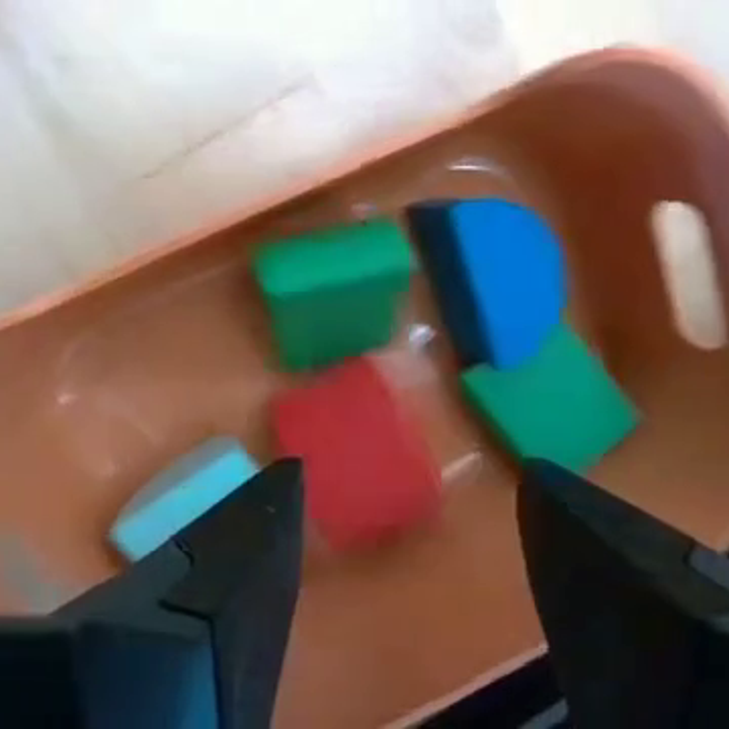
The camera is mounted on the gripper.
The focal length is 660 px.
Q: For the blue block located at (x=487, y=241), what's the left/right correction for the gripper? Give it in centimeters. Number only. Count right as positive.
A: +2
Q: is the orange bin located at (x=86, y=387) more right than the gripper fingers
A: No.
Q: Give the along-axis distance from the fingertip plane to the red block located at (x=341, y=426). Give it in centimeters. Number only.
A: 4
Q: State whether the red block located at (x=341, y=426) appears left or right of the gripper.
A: left
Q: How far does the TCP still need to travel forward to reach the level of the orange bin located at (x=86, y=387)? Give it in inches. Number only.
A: 2
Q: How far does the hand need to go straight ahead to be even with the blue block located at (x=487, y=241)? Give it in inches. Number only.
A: 2
